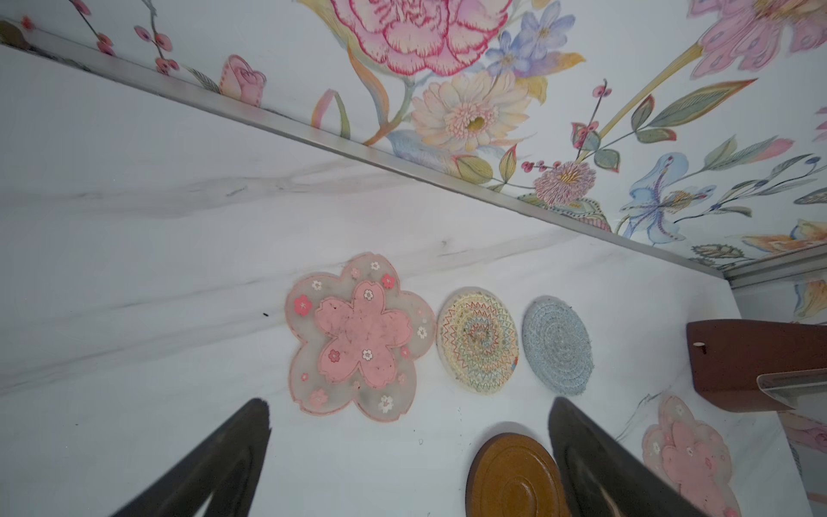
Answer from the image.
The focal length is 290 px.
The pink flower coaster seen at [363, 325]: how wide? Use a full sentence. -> The span of the pink flower coaster seen at [363, 325] from edge to edge is 137 mm.
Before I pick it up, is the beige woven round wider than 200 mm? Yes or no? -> no
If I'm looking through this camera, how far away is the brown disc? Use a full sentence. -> The distance from the camera to the brown disc comes out to 281 mm.
